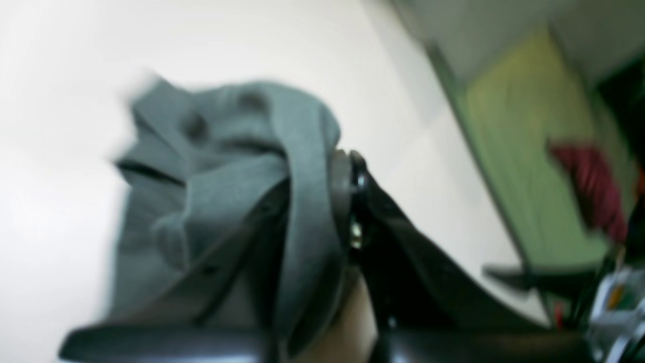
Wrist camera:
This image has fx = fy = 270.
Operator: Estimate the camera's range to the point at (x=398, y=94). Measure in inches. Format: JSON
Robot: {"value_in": 18.3}
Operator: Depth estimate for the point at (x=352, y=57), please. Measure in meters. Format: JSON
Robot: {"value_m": 0.448}
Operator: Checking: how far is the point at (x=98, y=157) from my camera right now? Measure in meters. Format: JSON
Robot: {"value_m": 0.244}
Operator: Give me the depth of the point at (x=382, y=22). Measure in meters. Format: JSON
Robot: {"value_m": 0.518}
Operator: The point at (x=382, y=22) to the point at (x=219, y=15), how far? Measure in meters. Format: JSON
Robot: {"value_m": 0.305}
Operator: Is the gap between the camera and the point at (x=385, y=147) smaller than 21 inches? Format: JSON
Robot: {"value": true}
